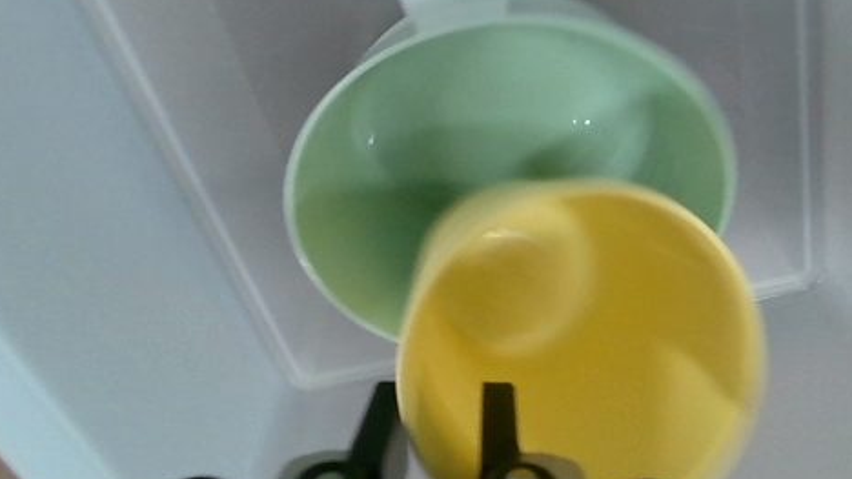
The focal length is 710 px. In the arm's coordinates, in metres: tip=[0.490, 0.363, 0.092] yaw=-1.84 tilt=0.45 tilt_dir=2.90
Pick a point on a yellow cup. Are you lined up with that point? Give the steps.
Yellow cup: pixel (583, 339)
Where the gripper would land: (446, 359)
Error right in the picture ≈ 0.037 m
Error up in the picture ≈ -0.003 m
Picture right, in the arm's axes = (cos(yaw), sin(yaw)) = (cos(-1.84), sin(-1.84)) = (-0.266, -0.964)
Picture up, in the arm's axes = (-sin(yaw), cos(yaw)) = (0.964, -0.266)
Move = error right · picture right + error up · picture up = 0.037 · (-0.266, -0.964) + (-0.003) · (0.964, -0.266) = (-0.013, -0.035) m
New position = tip + move = (0.490, 0.363) + (-0.013, -0.035) = (0.477, 0.328) m
Distance to move = √((-0.013)² + (-0.035)²) = 0.037 m
Lined up (within 0.02 m)? 0.037 ≥ 0.02, so no
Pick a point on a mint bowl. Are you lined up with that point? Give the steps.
Mint bowl: pixel (446, 161)
Where the gripper would land: (446, 359)
Error right in the picture ≈ -0.001 m
Error up in the picture ≈ 0.017 m
Picture right, in the arm's axes = (cos(yaw), sin(yaw)) = (cos(-1.84), sin(-1.84)) = (-0.266, -0.964)
Picture up, in the arm's axes = (-sin(yaw), cos(yaw)) = (0.964, -0.266)
Move = error right · picture right + error up · picture up = -0.001 · (-0.266, -0.964) + 0.017 · (0.964, -0.266) = (0.017, -0.004) m
New position = tip + move = (0.490, 0.363) + (0.017, -0.004) = (0.507, 0.359) m
Distance to move = √(0.017² + (-0.004)²) = 0.017 m
Lined up (within 0.02 m)? 0.017 < 0.02, so yes
